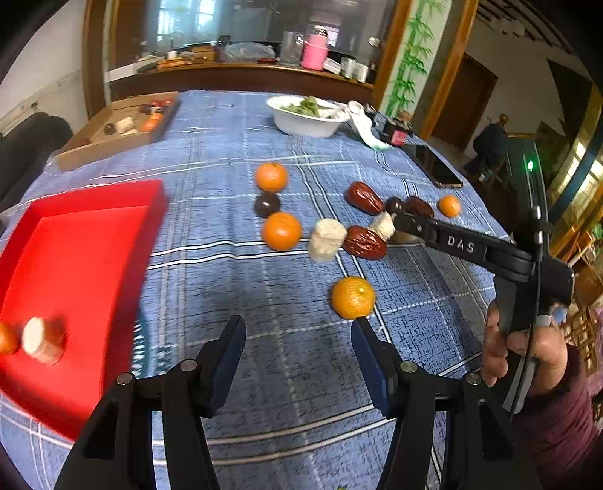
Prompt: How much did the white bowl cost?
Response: The photo can't tell what the bowl cost.

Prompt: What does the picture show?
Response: A black gripper is over a table with a blue cloth, small orange fruits, wrinkled brown items, a red tray and a white bowl, while a hand at the right holds another black device.

Prompt: Range to the blue checked tablecloth at pixel [286, 377]? No need to be exact.
Response: Around 5 inches.

Prompt: Depth to the mandarin at pixel [353, 297], please. No need to be exact.
Response: 6 inches or so.

Prompt: How much distance separates the camera from the small orange at pixel [449, 206]? No need to be exact.
Response: The depth is 11 inches.

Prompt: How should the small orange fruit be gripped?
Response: Gently, around its sides.

Prompt: In three-dimensional space, how far apart are the small orange at pixel [449, 206] and the blue checked tablecloth at pixel [286, 377]? No need to be exact.
Response: That's roughly 13 inches.

